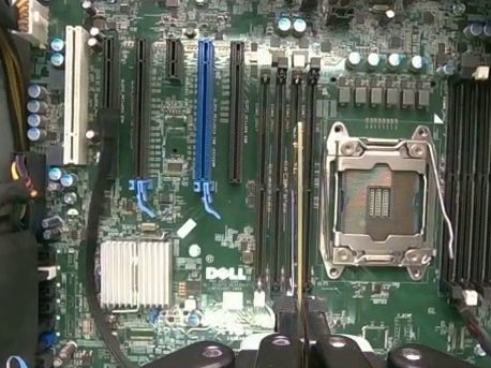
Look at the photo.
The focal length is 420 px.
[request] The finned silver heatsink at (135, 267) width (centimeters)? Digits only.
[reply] 4.5
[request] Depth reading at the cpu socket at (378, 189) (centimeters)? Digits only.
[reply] 27.7
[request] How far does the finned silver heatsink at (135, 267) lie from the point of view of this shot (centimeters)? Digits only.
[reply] 27.3
